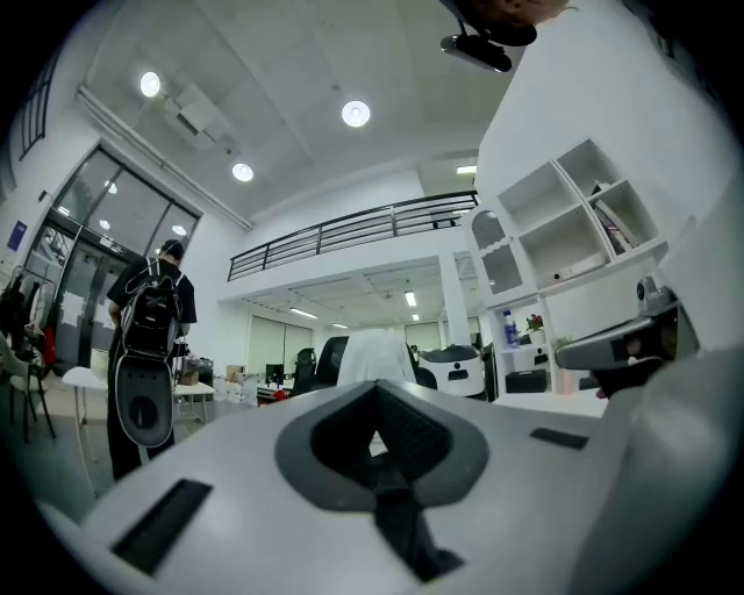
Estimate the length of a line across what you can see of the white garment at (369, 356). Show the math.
True size ~ 22.3 cm
Endpoints: (343, 357), (408, 355)
Size in pixels = sqrt((408 - 343)**2 + (357 - 355)**2) = 65 px
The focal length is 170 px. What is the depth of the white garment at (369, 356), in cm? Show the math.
Depth = focal length * true size / size in pixels = 170 * 22.3 / 65 = 58.3 cm
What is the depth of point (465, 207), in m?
2.95
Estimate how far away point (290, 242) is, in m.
3.62
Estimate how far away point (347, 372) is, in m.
0.54
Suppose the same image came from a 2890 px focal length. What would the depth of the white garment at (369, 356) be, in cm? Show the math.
Depth = focal length * true size / size in pixels = 2890 * 22.3 / 65 = 991.5 cm
